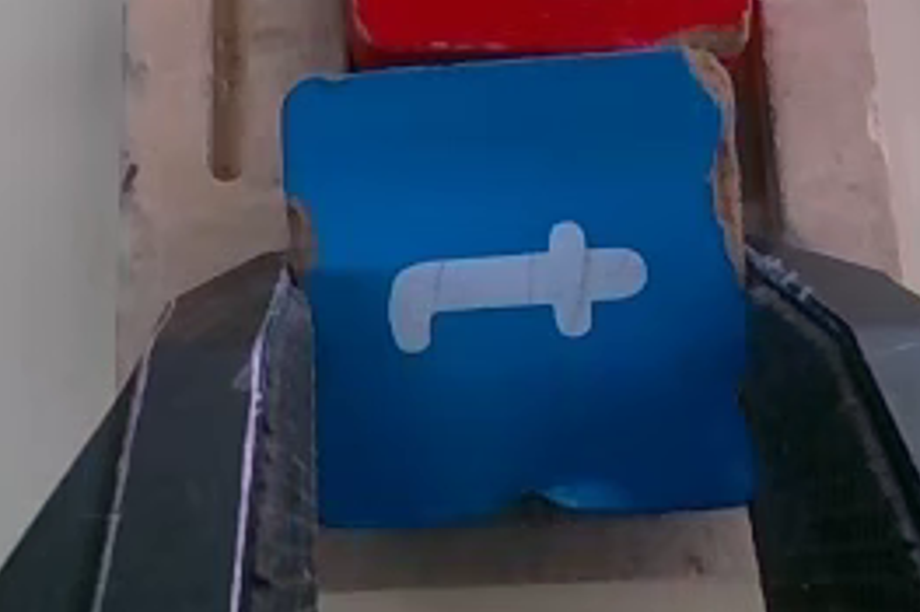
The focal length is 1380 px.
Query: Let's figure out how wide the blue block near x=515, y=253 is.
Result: About 2.9 centimetres across.
